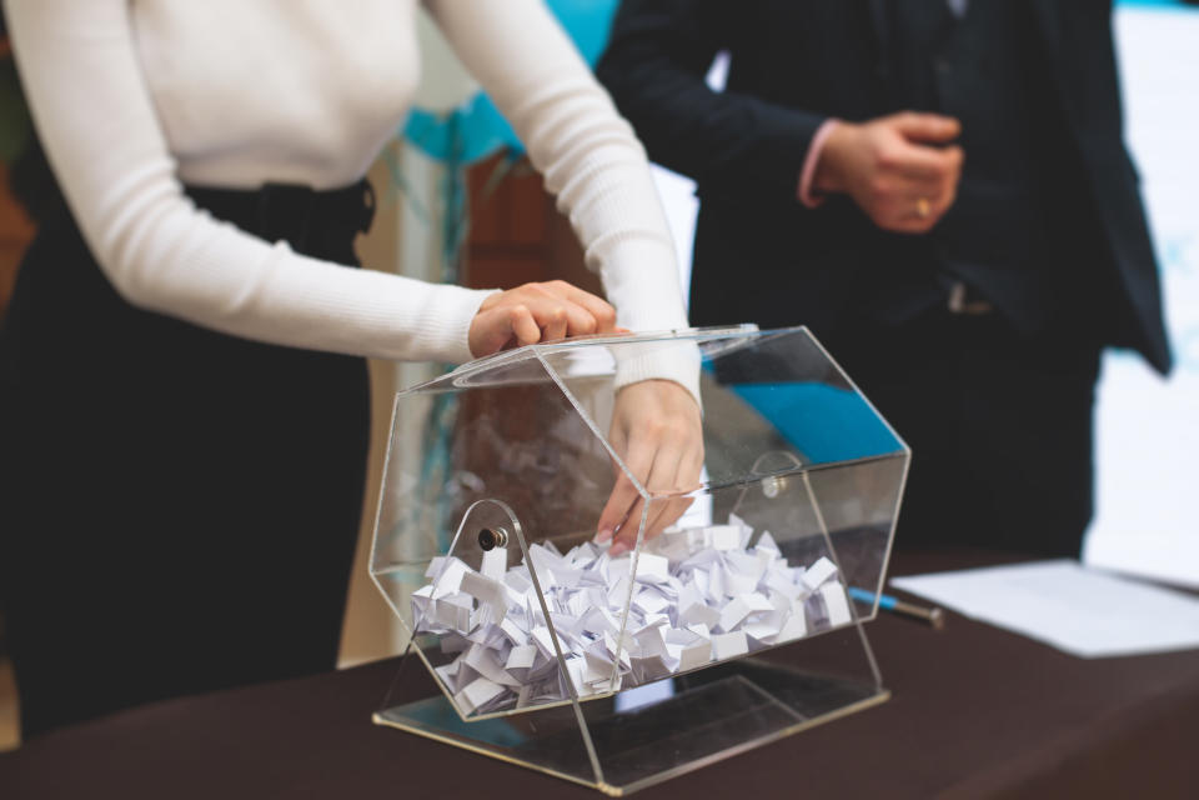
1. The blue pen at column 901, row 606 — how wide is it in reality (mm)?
~11 millimetres.
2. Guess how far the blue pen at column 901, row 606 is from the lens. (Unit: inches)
~47.6 inches.
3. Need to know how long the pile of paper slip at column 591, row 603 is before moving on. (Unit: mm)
~253 millimetres.
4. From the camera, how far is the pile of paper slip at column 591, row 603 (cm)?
~86.9 centimetres.
